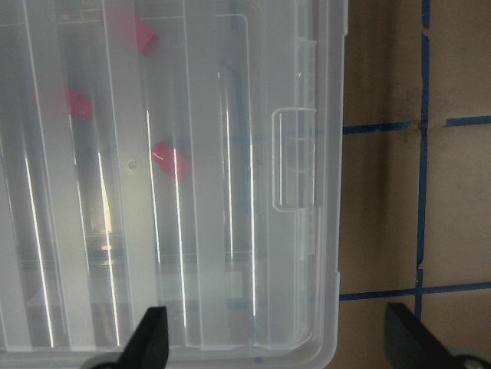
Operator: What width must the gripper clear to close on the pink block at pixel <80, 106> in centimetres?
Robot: 1.9 cm
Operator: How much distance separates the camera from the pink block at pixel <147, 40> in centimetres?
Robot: 30.9 cm
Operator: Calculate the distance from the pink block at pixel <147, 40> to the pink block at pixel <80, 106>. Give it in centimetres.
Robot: 8.3 cm
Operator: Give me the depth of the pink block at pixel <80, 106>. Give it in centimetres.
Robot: 31.4 cm
